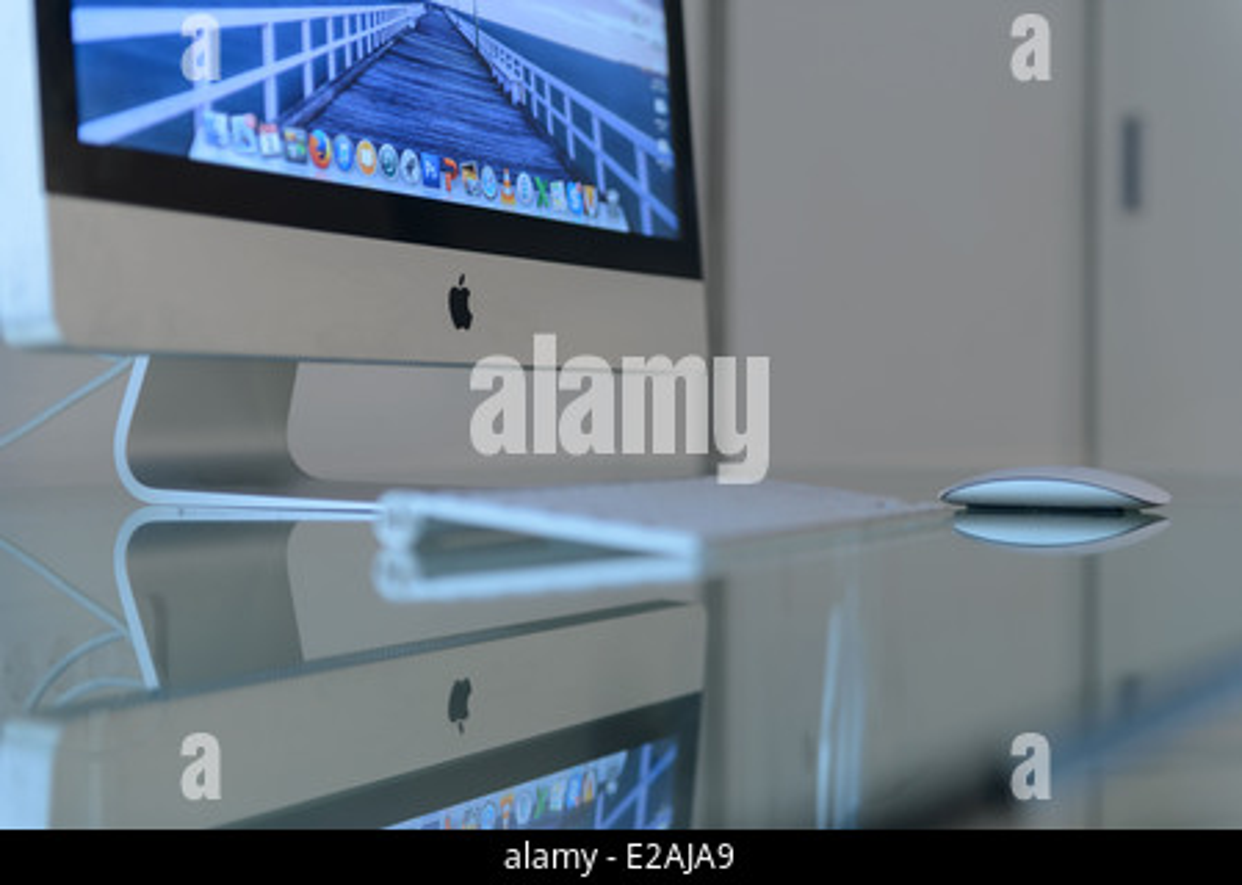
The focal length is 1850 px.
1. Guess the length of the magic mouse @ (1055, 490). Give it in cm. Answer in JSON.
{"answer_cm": 11.9}
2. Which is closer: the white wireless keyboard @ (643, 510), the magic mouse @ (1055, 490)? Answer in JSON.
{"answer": "white wireless keyboard"}
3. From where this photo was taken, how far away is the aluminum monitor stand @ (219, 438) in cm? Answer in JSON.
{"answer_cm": 104.9}
